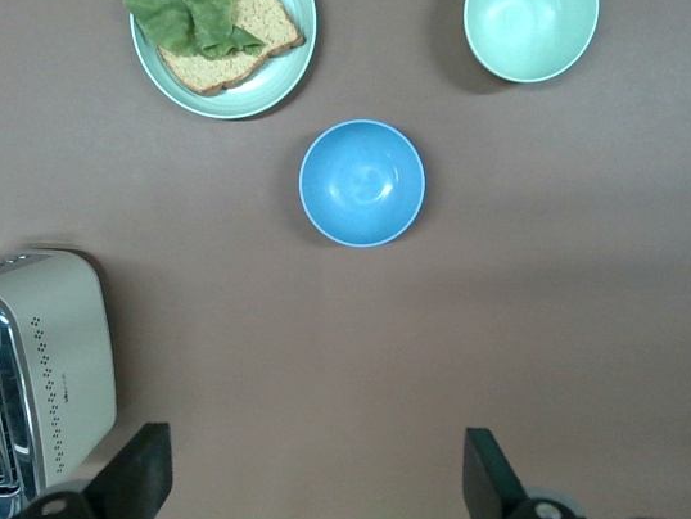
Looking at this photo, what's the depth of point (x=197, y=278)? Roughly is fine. About 24 inches from the camera.
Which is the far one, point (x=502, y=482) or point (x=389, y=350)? Point (x=389, y=350) is deeper.
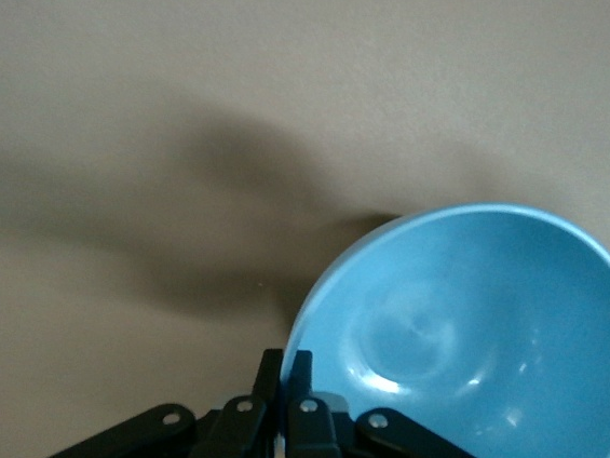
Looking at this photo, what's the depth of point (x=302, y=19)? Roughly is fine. About 9 inches from the camera.
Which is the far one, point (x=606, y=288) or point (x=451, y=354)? Point (x=451, y=354) is deeper.
